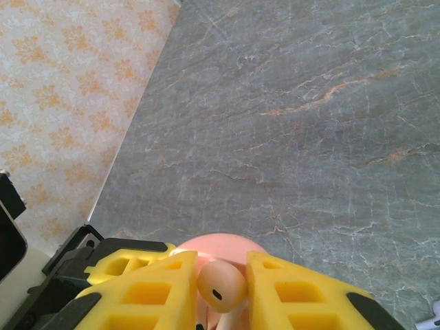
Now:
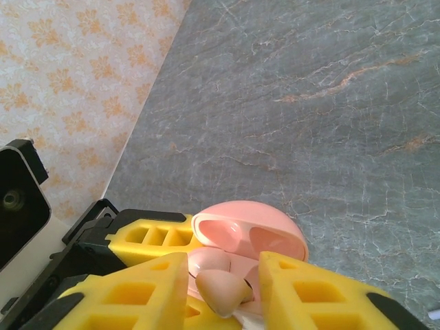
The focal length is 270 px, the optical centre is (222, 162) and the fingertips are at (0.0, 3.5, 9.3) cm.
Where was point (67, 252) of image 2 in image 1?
[45, 287]
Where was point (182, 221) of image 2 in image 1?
[163, 250]
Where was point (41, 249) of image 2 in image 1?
[18, 285]
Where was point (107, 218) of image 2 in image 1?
[88, 248]
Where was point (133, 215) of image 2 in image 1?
[114, 245]
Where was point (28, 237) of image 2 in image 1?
[6, 272]
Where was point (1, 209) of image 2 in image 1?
out of view
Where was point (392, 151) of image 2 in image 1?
[375, 163]
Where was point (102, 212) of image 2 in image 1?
[84, 239]
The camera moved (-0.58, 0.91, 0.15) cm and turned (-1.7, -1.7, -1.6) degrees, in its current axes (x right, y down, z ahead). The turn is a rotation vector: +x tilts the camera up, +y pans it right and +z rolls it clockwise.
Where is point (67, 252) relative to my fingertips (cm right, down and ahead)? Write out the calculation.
Match in image 1: (45, 287)
Lens distortion: small
With the camera's turn undone = (45, 287) rotated by (1.7, 1.7, 1.6) degrees = (55, 270)
Shift in y = 270 - 252 = 18 px
Pixels from centre = 270 - 162 = 108 px
Depth = (focal length * move down - pixels from centre * move ahead) / shift = (270 * 0.91 - 108 * 0.15) / 18 = (245.7 - 16.2) / 18 = 229.5 / 18 = 12.8 cm
Right of the camera ≈ -7.5 cm
Down from the camera ≈ 4.3 cm
Offset = (right, down, depth) - fingertips = (-7.5, 4.3, 12.8) - (0.0, 3.5, 9.3) = (-7.5, 0.8, 3.5) cm
Would the fingertips close on that exact spot? no
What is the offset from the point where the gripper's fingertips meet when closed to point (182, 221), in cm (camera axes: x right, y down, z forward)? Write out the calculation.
Match in image 1: (163, 250)
Lens distortion: small, but the shift is too small to rely on once the turn is undone
Estimated depth ≈ 13.6 cm
Right of the camera = (x - centre x) * depth / focal length = (182 - 222) * 13.6 / 270 = -2.0 cm
Down from the camera = (y - centre y) * depth / focal length = (221 - 162) * 13.6 / 270 = 3.0 cm
Offset = (right, down, depth) - fingertips = (-2.0, 3.0, 13.6) - (0.0, 3.5, 9.3) = (-2.0, -0.5, 4.3) cm
Would the fingertips close on that exact spot? no
